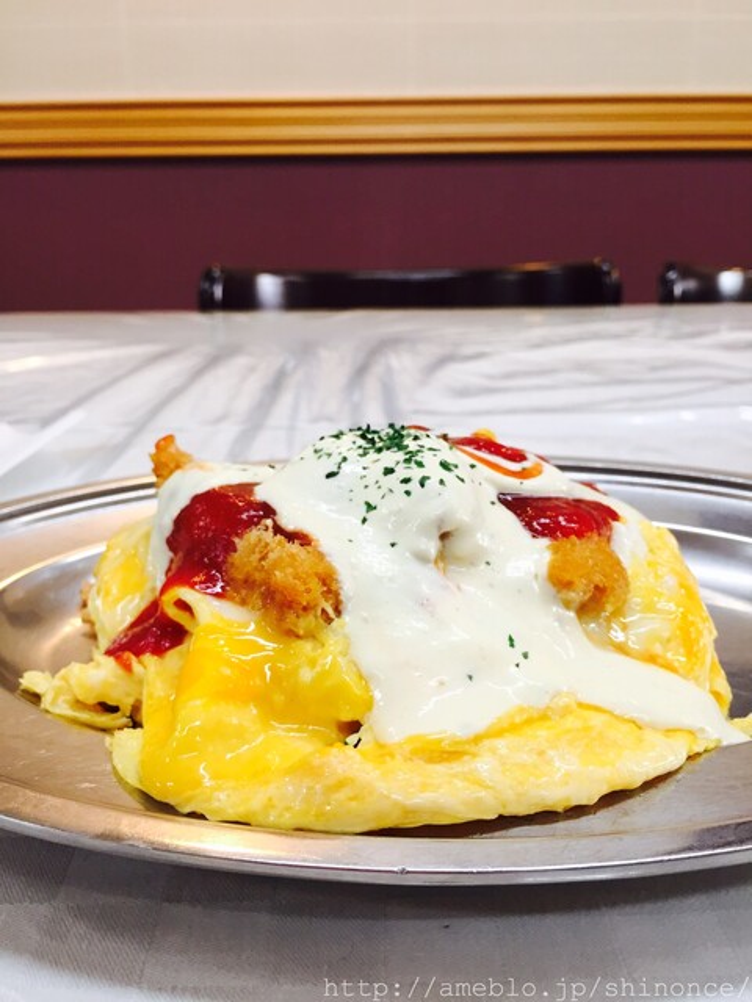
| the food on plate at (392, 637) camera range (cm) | 48.8 |
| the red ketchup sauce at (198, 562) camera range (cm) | 51.5 |
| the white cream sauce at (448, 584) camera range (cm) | 50.6 |
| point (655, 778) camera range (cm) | 46.2 |
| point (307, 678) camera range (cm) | 48.0 |
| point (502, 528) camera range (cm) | 53.1 |
